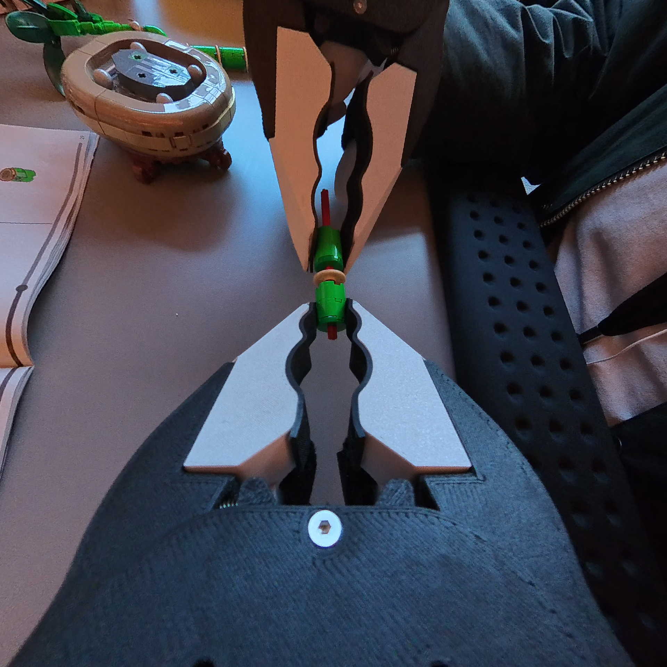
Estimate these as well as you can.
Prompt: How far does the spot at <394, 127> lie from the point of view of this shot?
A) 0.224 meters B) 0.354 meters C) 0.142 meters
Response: C

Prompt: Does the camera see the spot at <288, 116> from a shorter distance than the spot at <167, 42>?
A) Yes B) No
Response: A

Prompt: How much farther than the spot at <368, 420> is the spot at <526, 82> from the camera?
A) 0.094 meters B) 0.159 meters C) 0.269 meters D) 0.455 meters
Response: B

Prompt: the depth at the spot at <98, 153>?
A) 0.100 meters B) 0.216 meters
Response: B

